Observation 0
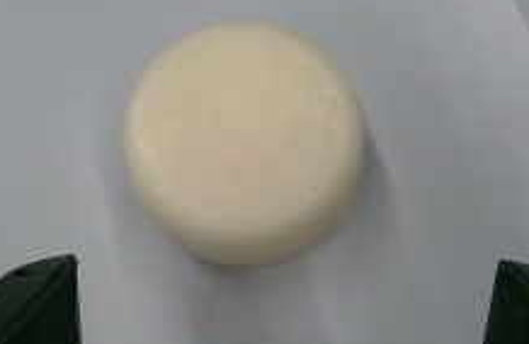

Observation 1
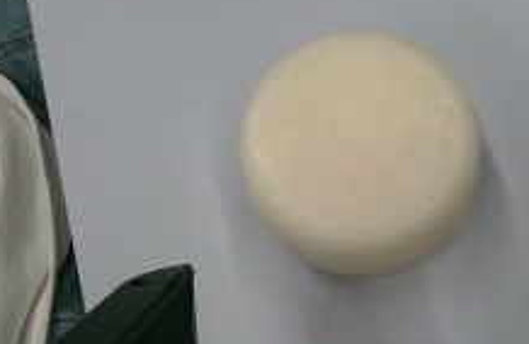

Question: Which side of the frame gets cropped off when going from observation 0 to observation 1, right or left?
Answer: right

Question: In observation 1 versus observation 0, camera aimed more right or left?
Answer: left

